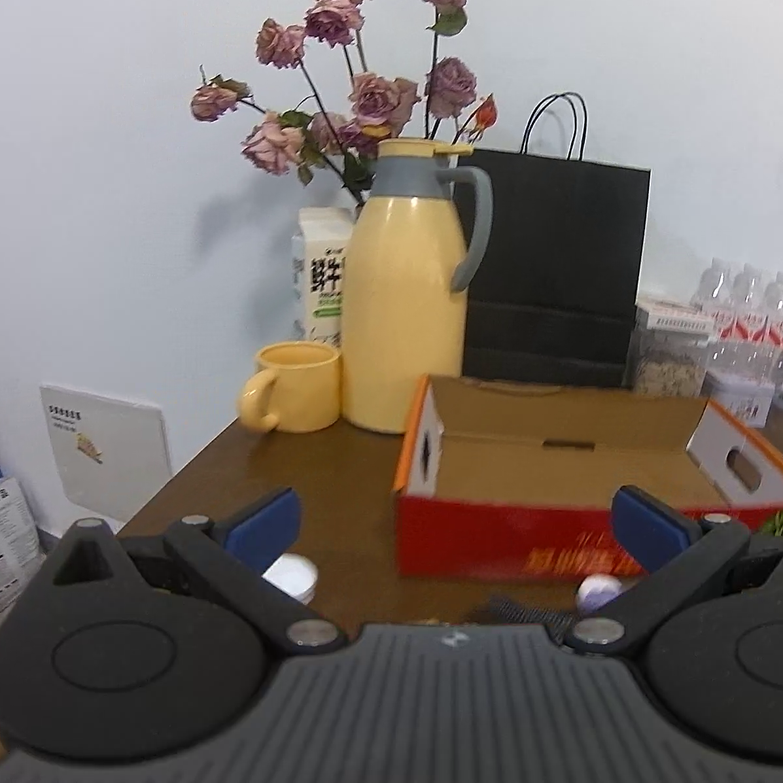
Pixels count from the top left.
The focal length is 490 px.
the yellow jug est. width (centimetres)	13
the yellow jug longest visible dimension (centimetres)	31
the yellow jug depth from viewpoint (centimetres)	48
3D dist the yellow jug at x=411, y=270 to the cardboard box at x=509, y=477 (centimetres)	22
